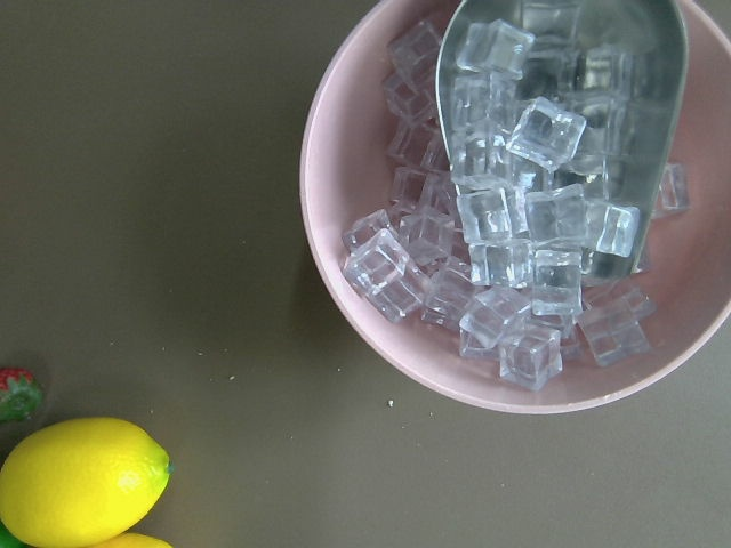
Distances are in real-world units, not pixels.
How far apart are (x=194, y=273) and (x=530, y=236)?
0.666ft

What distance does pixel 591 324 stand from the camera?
249mm

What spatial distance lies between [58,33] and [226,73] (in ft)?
0.357

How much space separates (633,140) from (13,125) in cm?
35.4

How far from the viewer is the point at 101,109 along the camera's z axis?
0.328 meters

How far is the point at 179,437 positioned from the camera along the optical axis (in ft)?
1.083

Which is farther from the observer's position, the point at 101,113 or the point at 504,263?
the point at 101,113

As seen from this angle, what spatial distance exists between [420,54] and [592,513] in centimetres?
28.7

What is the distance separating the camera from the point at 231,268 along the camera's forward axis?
1.076ft

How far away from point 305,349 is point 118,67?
210 millimetres

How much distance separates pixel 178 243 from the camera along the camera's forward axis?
0.328 metres

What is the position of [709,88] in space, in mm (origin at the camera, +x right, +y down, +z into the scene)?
(156, -84, 239)

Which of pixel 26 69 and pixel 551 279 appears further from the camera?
pixel 26 69

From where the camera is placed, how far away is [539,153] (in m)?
0.232

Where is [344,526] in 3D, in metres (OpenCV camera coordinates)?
(-0.014, 0.158, 0.328)

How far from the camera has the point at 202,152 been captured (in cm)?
32.7

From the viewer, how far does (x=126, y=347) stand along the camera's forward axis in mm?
330

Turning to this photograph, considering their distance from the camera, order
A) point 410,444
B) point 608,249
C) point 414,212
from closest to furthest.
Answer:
point 608,249
point 414,212
point 410,444

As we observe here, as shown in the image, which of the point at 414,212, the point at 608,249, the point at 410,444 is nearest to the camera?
the point at 608,249

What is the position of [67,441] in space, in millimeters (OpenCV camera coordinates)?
(-158, 90, 279)

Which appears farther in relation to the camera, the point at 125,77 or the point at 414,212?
the point at 125,77

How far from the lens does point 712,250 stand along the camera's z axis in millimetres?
247

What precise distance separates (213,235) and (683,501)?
333 millimetres
